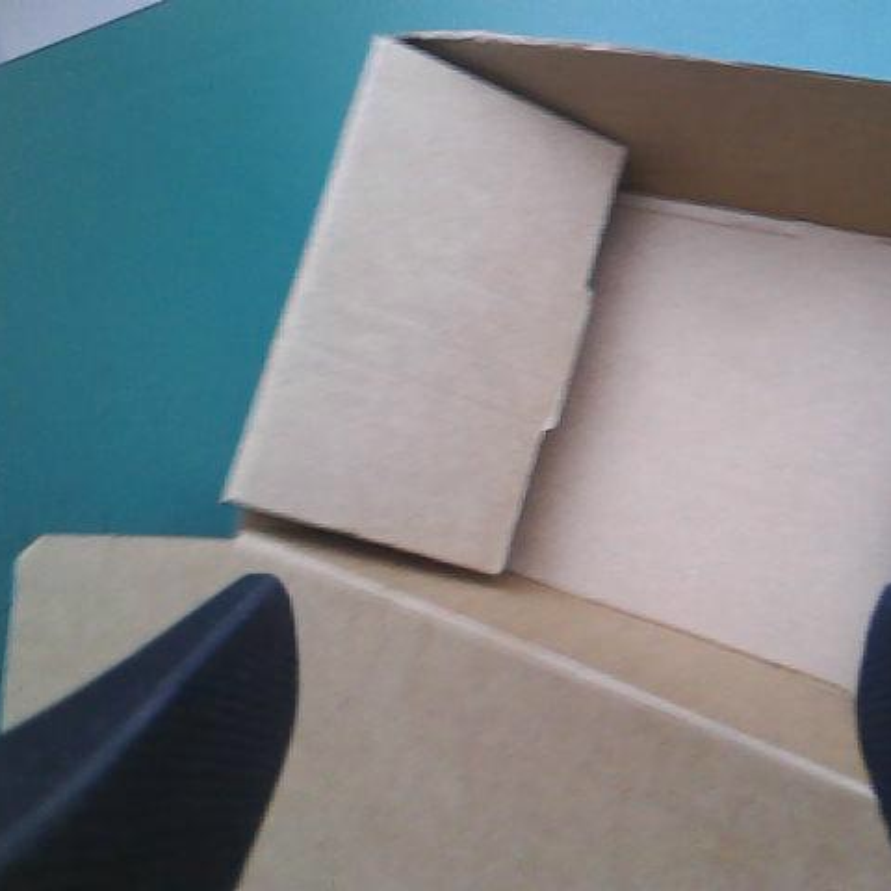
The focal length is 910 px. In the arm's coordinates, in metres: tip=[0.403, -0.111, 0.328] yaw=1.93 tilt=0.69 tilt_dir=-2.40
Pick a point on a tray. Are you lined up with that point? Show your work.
Tray: pixel (760, 485)
Spot straight below the gripper: (757, 653)
Gap right in the picture ~ 0.004 m
Gap up in the picture ~ 0.066 m
Picture right, in the arm's axes = (cos(yaw), sin(yaw)) = (cos(1.93), sin(1.93)) = (-0.352, 0.936)
Picture up, in the arm's axes = (-sin(yaw), cos(yaw)) = (-0.936, -0.352)
Move = gap right * picture right + gap up * picture up = 0.004 * (-0.352, 0.936) + 0.066 * (-0.936, -0.352) = (-0.063, -0.019) m
Goal = tip + move = (0.403, -0.111) + (-0.063, -0.019) = (0.340, -0.130) m
Length of the move = sqrt((-0.063)**2 + (-0.019)**2) = 0.066 m
Lined up (within 0.02 m)? 0.066 >= 0.02, so no
